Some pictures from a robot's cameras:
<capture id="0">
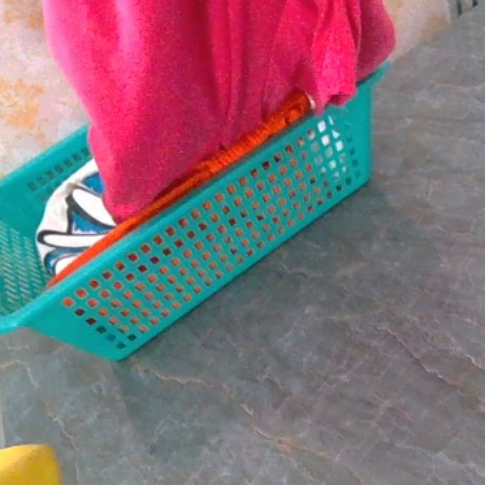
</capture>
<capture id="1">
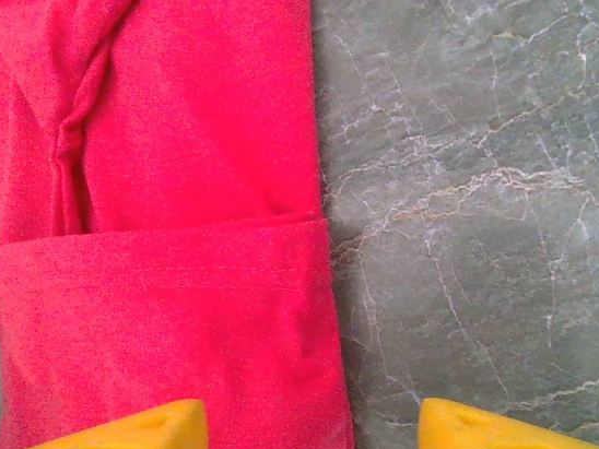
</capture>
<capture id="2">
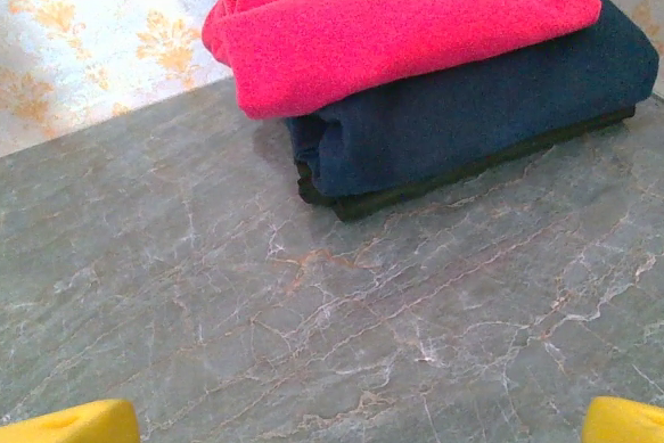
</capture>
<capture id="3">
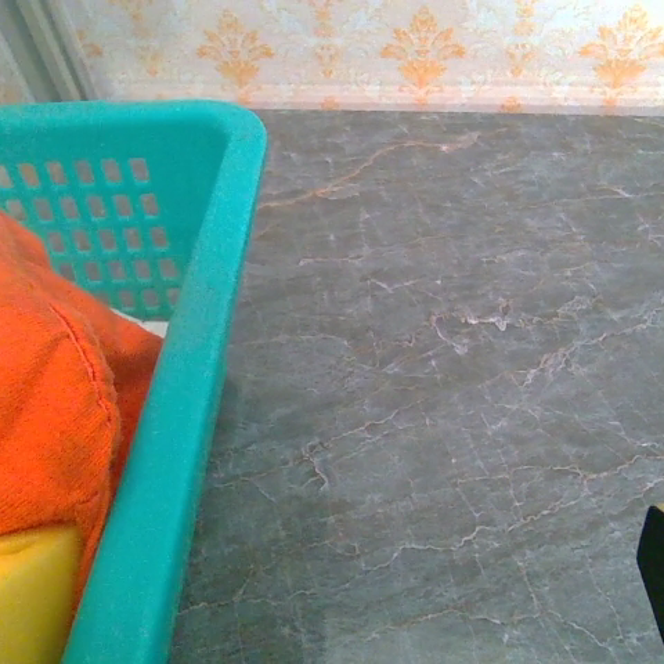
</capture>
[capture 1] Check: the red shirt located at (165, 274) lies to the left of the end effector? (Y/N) Y
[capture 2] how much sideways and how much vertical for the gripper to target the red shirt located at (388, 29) 0.5 inches right / 3.0 inches up
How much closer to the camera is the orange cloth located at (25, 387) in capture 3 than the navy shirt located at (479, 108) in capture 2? 4.2 inches
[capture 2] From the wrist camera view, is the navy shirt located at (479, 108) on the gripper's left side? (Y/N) N
